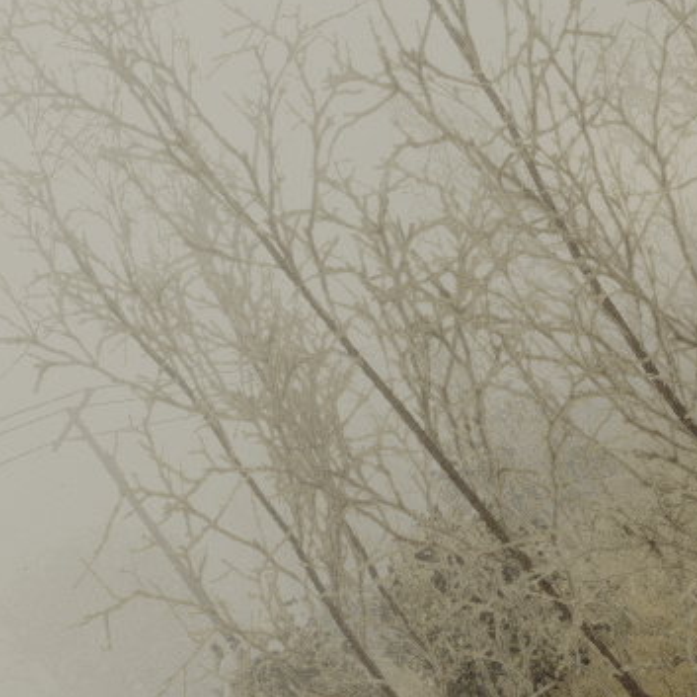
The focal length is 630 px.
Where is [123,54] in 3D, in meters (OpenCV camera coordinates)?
(-2.45, -3.11, 7.04)

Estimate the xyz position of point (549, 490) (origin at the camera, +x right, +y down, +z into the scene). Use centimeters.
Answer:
(212, 155, 674)

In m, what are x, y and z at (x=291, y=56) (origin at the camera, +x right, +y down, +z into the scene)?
(-0.64, -3.04, 7.05)

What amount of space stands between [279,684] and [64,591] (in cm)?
2941

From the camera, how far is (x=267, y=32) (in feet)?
23.0

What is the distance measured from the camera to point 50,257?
841 centimetres

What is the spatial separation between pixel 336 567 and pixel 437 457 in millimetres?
1918

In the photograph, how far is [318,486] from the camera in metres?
6.26

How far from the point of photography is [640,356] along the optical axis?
206 inches

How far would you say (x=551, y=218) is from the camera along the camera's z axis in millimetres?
5106

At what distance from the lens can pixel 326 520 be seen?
7432 mm

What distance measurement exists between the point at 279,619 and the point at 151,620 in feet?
114

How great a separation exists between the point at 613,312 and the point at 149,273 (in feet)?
28.5

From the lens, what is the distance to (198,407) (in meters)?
7.30
